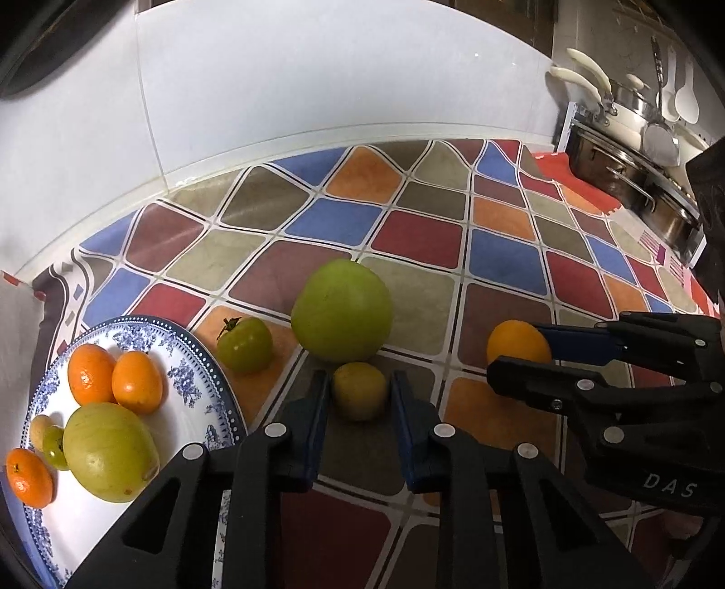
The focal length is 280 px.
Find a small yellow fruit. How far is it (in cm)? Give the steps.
Pixel: (358, 383)
Edges: (360, 362), (360, 421)
Apparent span = 421 - 362 = 59 px
Real span ≈ 2.6 cm
Depth = focal length · real span / apparent span = 280 · 2.6 / 59 = 12.3 cm
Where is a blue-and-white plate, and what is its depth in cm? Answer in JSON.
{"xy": [200, 410], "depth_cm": 11.3}
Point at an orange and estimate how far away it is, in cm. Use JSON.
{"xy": [137, 383], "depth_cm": 10.5}
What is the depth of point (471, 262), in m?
0.203
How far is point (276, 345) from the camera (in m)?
0.152
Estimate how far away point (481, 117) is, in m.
0.331
